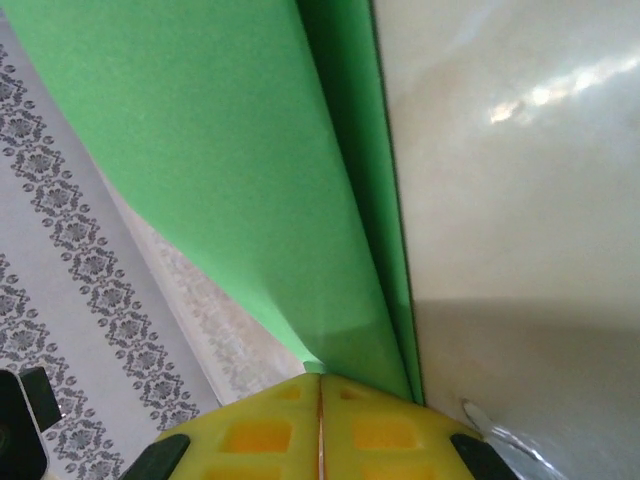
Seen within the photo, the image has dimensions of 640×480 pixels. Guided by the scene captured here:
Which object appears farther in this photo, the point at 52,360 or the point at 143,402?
the point at 143,402

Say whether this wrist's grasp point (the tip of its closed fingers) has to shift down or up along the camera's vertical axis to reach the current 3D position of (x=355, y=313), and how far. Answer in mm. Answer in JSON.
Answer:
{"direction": "up", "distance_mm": 23}

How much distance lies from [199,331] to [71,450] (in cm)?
40.4

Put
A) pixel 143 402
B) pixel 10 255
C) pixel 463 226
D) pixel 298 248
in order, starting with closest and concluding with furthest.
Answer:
pixel 463 226
pixel 298 248
pixel 10 255
pixel 143 402

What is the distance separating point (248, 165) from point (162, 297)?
66.6 centimetres

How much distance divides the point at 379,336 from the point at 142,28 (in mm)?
61

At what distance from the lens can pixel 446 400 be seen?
6.7 cm

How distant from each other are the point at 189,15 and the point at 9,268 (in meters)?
0.701

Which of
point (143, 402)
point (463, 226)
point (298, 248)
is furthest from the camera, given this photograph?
point (143, 402)

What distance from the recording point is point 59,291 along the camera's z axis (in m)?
0.608

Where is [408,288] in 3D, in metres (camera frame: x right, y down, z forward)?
(0.014, 0.007, 0.061)

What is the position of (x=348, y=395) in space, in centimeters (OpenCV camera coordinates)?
(0.6, 3.0, 7.9)

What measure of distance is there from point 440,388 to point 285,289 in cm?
3.3

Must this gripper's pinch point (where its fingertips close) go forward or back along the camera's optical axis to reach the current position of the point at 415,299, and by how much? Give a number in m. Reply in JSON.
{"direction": "back", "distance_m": 0.032}

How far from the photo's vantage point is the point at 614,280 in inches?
1.37

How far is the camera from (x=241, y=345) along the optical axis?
0.219m

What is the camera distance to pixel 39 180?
608 millimetres

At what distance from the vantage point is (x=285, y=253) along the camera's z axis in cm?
7.0

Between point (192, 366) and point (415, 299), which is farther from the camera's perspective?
point (192, 366)

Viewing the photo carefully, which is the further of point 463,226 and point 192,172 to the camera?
point 192,172

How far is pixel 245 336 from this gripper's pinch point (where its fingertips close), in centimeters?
11.0

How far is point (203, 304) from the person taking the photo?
0.279 metres

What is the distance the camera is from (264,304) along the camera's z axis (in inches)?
3.35

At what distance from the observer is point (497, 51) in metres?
0.034

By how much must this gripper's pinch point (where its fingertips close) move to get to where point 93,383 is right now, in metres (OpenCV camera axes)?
(-0.360, 0.185, 0.524)

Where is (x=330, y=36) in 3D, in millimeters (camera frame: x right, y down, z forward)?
(1, -26, 49)

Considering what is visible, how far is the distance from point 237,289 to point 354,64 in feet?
0.185
